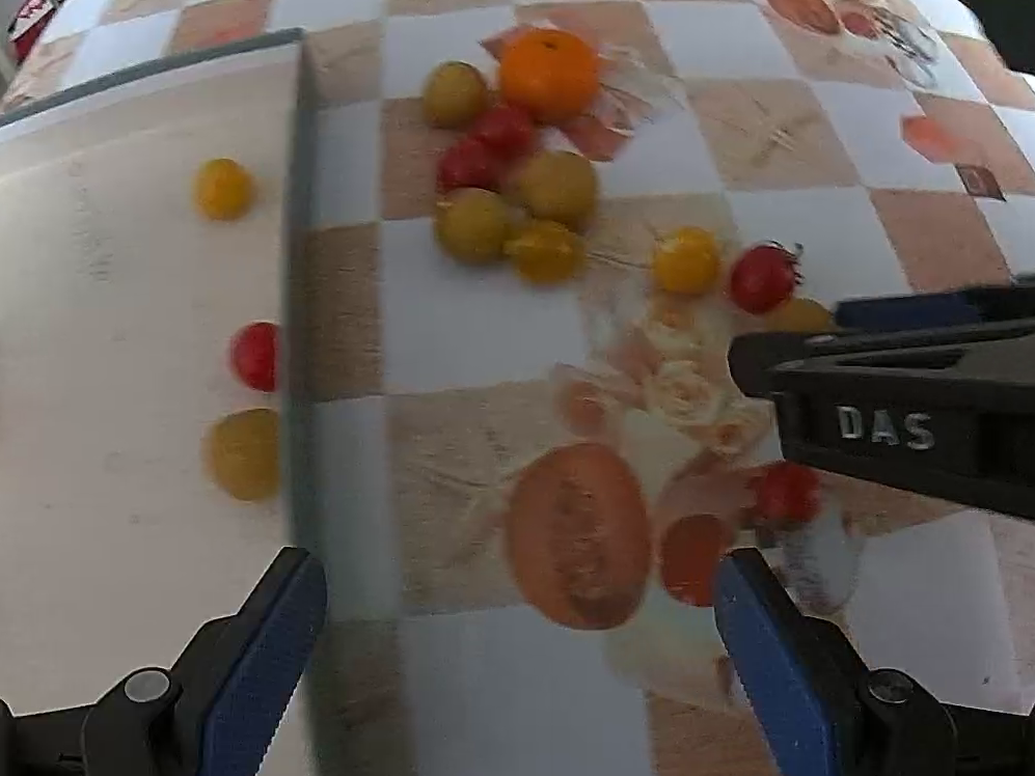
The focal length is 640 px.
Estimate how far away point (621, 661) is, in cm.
16.0
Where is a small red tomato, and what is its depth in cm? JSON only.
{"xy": [255, 345], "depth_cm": 17.7}
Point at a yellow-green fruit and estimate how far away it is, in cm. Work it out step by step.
Location: (469, 219)
Edges: (434, 226), (512, 226)
Apparent size = 512 - 434 = 78 px
Physical size ≈ 2.4 cm
Distance = focal length × physical size / apparent size = 640 × 2.4 / 78 = 19.7 cm
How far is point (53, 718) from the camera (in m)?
0.063
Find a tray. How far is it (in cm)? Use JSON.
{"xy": [88, 542], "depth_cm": 16.5}
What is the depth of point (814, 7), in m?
0.279
